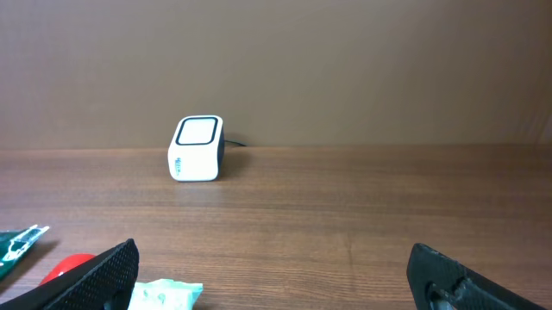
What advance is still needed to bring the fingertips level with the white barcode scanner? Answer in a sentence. Ignoring sideways offset, the white barcode scanner is ahead of the fingertips along the gripper's axis by 0.379 m.
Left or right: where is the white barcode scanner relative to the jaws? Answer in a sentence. In the photo, the white barcode scanner is found to the left of the gripper.
